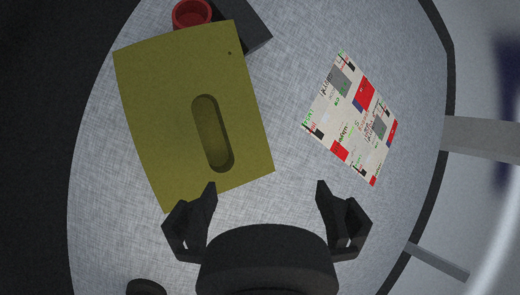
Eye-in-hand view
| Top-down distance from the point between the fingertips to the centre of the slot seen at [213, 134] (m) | 0.063 |
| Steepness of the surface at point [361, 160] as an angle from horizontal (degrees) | 0 |
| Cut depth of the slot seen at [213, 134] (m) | 0.035 |
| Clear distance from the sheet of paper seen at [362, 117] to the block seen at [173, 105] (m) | 0.095 |
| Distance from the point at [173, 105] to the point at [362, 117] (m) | 0.398 |
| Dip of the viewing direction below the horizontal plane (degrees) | 68 |
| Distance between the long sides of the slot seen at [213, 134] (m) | 0.033 |
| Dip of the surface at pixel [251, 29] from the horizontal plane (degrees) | 0 |
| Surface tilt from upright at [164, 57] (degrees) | 90 |
